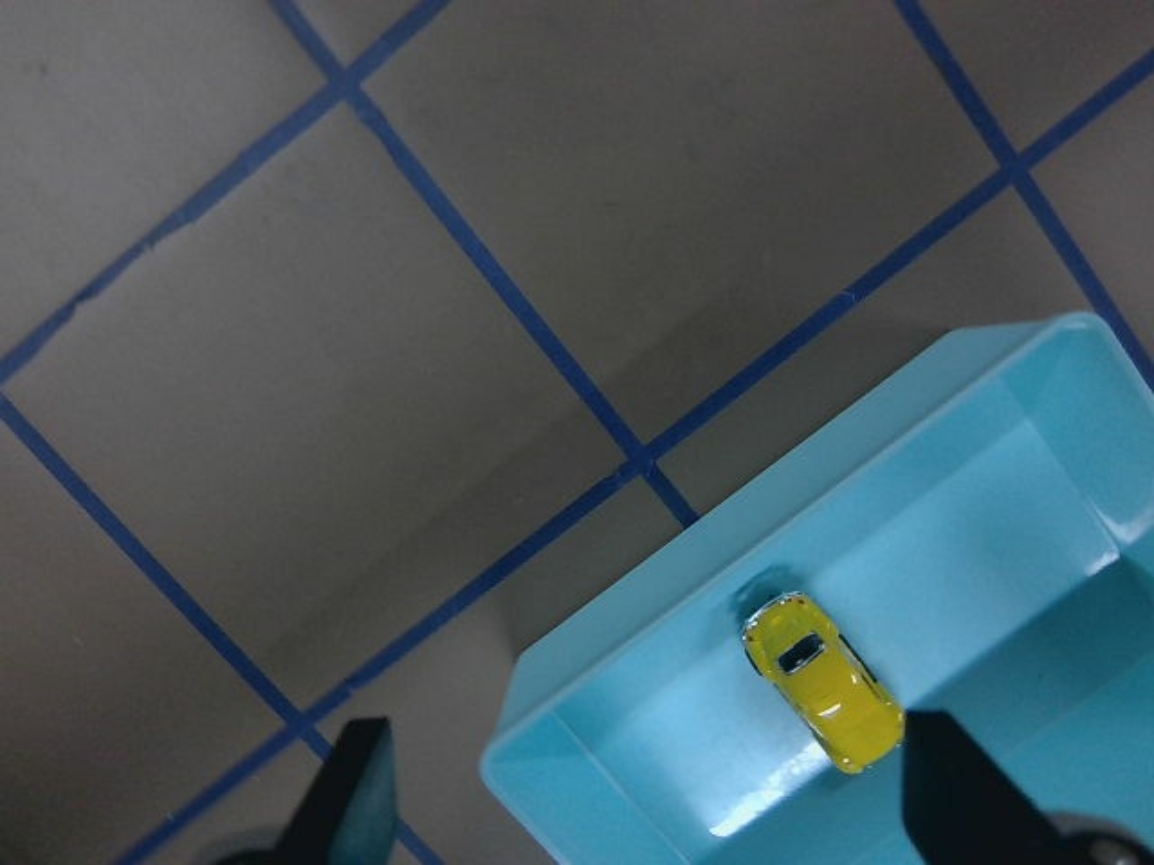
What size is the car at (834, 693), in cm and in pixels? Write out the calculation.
True size ≈ 10.3 cm
Edges: (761, 606), (885, 754)
Apparent size = √((885 − 761)² + (754 − 606)²) = 193 px
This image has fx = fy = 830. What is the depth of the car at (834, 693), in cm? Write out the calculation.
Depth = focal length × true size ÷ apparent size = 830 × 10.3 ÷ 193 = 44.3 cm
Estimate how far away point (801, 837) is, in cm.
46.3
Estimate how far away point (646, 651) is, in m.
0.46
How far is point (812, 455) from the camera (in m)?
0.41
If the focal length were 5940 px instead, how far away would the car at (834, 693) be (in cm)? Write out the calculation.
Depth = focal length × true size ÷ apparent size = 5940 × 10.3 ÷ 193 = 317.0 cm
